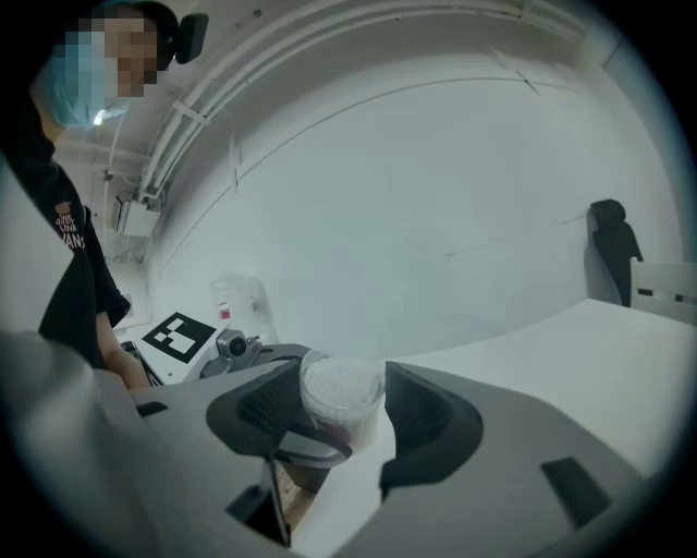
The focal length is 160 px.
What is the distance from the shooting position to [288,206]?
938 millimetres

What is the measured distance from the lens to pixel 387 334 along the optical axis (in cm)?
79.1

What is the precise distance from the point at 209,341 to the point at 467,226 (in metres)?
0.907

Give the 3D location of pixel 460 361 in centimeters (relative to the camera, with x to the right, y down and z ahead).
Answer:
(33.2, 24.1, 39.7)

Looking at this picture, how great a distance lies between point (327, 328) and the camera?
89.9 cm

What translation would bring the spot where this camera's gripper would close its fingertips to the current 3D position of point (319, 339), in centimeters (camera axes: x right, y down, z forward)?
(-15.2, 30.1, 81.5)

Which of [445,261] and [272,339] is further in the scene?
[272,339]

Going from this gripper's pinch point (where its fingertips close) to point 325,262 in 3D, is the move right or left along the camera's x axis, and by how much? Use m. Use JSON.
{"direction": "left", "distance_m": 0.111}

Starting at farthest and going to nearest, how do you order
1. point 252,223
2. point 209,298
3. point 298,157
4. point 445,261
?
point 209,298
point 252,223
point 298,157
point 445,261

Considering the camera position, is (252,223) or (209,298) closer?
(252,223)

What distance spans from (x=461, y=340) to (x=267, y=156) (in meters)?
1.691

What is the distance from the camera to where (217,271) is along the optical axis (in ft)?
4.021

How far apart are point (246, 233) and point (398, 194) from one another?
1041 millimetres

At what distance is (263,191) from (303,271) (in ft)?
2.213

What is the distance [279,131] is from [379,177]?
37.48 inches

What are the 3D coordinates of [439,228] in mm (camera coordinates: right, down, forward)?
(426, -234, 682)

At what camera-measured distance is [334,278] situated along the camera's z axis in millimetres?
864

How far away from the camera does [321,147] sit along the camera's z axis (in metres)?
0.842

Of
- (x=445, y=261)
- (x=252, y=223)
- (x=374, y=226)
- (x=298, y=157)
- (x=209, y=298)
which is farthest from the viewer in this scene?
(x=209, y=298)

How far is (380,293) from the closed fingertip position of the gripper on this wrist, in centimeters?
70.6

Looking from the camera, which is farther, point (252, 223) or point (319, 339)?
point (252, 223)

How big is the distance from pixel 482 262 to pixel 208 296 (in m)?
2.087

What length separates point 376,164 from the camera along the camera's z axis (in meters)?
0.750

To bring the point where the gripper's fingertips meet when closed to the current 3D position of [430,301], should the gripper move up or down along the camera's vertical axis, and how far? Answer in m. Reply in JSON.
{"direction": "down", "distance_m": 0.051}

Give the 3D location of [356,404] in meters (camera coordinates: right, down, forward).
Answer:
(0.006, 0.079, 0.088)

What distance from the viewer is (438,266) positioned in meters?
0.695

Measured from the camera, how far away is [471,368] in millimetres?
344
